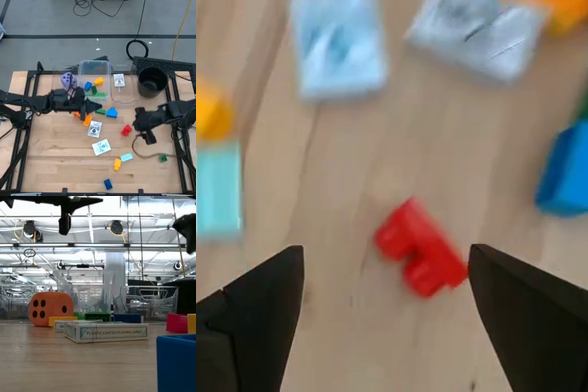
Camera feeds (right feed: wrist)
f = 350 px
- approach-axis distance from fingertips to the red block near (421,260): 11 centimetres
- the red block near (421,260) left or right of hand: right
